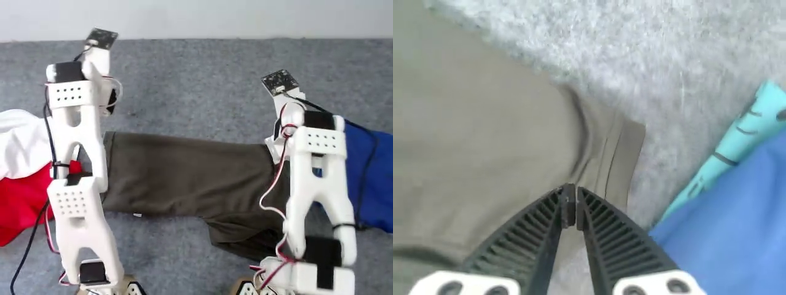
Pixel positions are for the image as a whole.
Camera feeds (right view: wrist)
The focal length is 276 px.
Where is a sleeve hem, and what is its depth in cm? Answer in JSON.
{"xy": [620, 154], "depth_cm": 20.2}
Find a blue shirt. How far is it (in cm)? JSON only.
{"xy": [736, 240], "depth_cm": 18.3}
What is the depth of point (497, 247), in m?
0.08
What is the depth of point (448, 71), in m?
0.18
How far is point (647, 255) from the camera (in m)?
0.08
